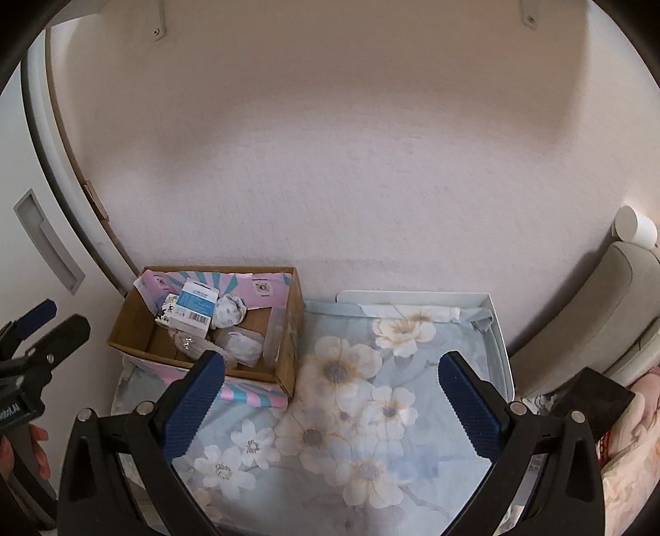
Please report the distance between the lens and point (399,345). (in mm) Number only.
389

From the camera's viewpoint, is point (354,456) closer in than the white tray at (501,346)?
Yes.

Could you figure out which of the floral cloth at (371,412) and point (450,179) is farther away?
floral cloth at (371,412)

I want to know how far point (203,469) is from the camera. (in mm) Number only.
252

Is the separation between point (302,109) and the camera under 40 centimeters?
Yes.

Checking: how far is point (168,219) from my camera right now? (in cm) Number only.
35.7

